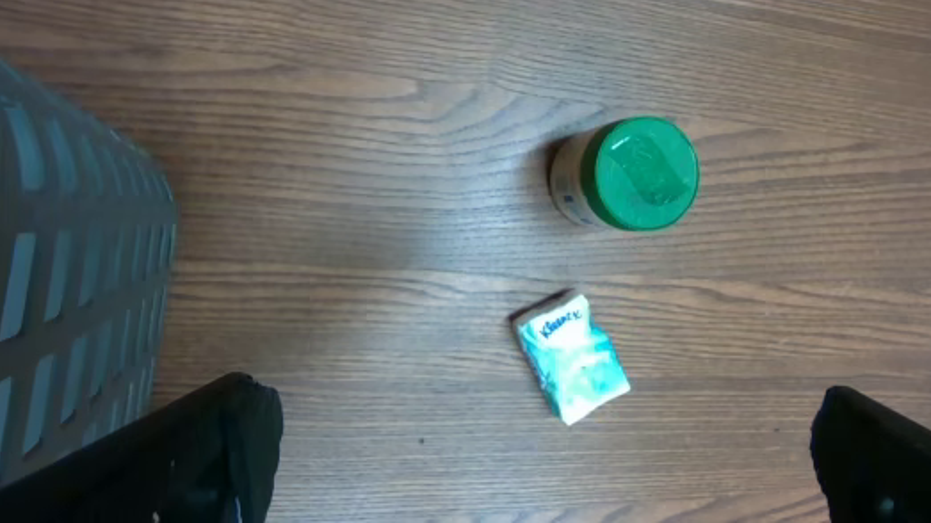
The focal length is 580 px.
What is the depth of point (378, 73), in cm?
36.8
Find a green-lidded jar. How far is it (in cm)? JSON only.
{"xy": [627, 166], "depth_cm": 32.1}
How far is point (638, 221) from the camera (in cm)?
32.4
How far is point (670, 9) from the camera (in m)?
0.425
